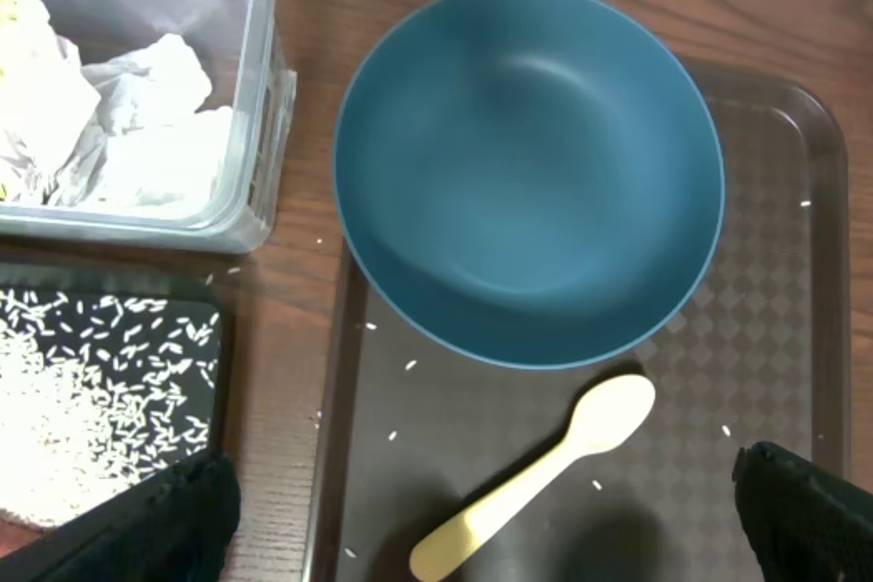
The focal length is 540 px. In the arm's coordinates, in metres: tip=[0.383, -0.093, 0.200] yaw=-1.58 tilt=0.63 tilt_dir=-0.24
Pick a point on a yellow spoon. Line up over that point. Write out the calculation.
Yellow spoon: pixel (614, 406)
Where the gripper would land: (417, 403)
Error right in the picture ≈ 0.109 m
Error up in the picture ≈ -0.002 m
Picture right, in the arm's axes = (cos(yaw), sin(yaw)) = (cos(-1.58), sin(-1.58)) = (-0.009, -1.000)
Picture up, in the arm's axes = (-sin(yaw), cos(yaw)) = (1.000, -0.009)
Move = error right * picture right + error up * picture up = 0.109 * (-0.009, -1.000) + (-0.002) * (1.000, -0.009) = (-0.003, -0.109) m
Goal = tip + move = (0.383, -0.093) + (-0.003, -0.109) = (0.380, -0.202) m
Length of the move = sqrt((-0.003)^2 + (-0.109)^2) = 0.109 m
Already lined up (within 0.02 m)? 0.109 >= 0.02, so no
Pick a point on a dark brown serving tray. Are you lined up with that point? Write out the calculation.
Dark brown serving tray: pixel (632, 521)
Where the gripper would land: (417, 403)
Error right in the picture ≈ 0.122 m
Error up in the picture ≈ -0.066 m
Picture right, in the arm's axes = (cos(yaw), sin(yaw)) = (cos(-1.58), sin(-1.58)) = (-0.009, -1.000)
Picture up, in the arm's axes = (-sin(yaw), cos(yaw)) = (1.000, -0.009)
Move = error right * picture right + error up * picture up = 0.122 * (-0.009, -1.000) + (-0.066) * (1.000, -0.009) = (-0.067, -0.121) m
Goal = tip + move = (0.383, -0.093) + (-0.067, -0.121) = (0.316, -0.214) m
Length of the move = sqrt((-0.067)^2 + (-0.121)^2) = 0.138 m
Lined up (within 0.02 m)? 0.138 >= 0.02, so no
